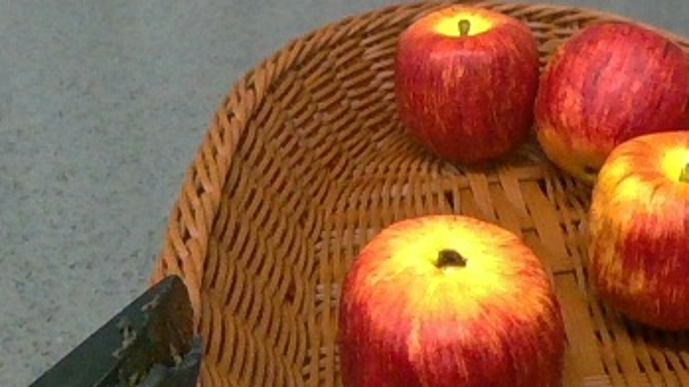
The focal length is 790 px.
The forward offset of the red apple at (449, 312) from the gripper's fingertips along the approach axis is eight centimetres.
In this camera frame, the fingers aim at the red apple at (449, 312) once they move down.
